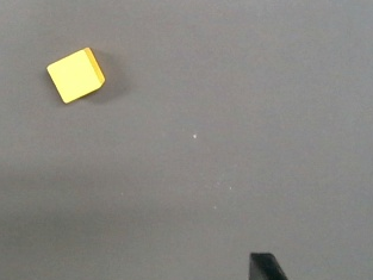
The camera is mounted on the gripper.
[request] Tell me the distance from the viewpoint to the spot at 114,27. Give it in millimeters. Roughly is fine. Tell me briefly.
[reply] About 571 mm.
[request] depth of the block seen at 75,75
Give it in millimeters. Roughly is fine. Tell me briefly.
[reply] 537 mm, roughly.
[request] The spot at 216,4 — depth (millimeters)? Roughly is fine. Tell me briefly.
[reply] About 574 mm.
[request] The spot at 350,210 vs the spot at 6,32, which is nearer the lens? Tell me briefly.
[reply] The spot at 6,32.
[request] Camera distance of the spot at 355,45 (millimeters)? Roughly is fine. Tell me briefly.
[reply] About 600 mm.
